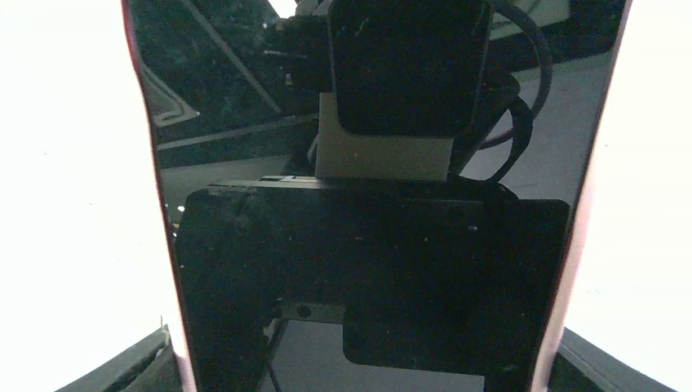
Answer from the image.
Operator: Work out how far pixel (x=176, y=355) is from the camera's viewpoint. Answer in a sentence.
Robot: The camera depth at pixel (x=176, y=355) is 71 mm.
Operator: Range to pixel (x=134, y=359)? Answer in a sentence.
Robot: Seen from the camera, pixel (x=134, y=359) lies at a depth of 64 mm.
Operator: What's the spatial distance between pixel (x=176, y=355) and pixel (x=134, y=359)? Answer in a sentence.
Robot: As the crow flies, pixel (x=176, y=355) to pixel (x=134, y=359) is 8 mm.
